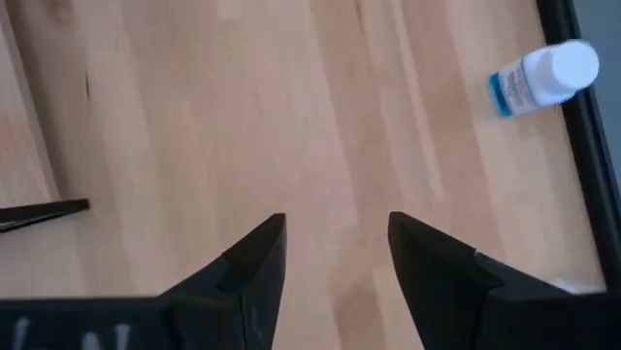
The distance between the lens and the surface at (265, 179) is 32.2 cm.
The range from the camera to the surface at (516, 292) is 5.7 cm.
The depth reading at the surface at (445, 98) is 33.2 cm.
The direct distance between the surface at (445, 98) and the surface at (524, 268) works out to 19.8 cm.
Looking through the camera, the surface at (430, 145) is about 32.9 cm away.
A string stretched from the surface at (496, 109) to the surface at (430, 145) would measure 8.2 cm.
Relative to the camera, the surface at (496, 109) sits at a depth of 33.2 cm.
